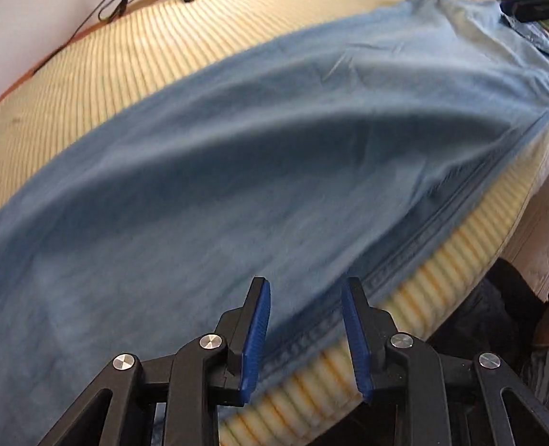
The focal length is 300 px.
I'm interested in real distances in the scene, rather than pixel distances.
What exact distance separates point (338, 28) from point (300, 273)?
0.245 metres

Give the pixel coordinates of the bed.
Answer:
(86, 50)

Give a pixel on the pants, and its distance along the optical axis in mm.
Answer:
[225, 160], 165 mm

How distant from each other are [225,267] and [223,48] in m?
0.218

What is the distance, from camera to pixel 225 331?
86 millimetres

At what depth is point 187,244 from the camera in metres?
0.149

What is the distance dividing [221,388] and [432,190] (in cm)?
14.8

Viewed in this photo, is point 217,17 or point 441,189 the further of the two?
point 217,17

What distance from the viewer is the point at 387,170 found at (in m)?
0.158

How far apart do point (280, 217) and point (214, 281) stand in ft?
0.152

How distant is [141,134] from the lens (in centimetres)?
19.1

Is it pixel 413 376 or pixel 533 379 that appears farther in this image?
pixel 533 379

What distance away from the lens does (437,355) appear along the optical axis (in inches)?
2.54

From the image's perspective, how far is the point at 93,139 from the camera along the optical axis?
197mm

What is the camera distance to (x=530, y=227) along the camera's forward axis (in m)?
0.558

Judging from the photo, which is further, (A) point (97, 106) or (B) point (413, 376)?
(A) point (97, 106)

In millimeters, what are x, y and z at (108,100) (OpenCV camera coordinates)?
(-159, -110, 227)

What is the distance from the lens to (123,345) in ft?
0.413

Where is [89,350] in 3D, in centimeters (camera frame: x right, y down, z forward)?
(-10.1, 6.9, 12.5)
